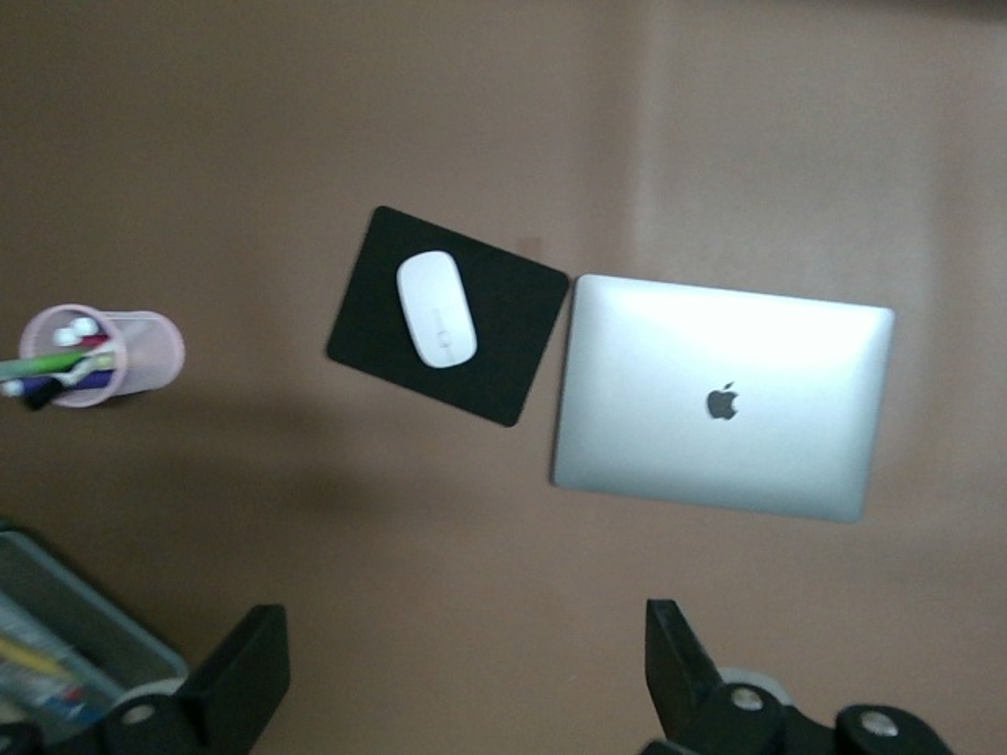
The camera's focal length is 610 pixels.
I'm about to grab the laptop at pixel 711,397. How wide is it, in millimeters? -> About 209 mm, judging by the image.
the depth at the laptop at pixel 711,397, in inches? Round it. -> The camera is 23 in from the laptop at pixel 711,397.
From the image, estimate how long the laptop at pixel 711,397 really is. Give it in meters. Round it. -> Probably 0.30 m.
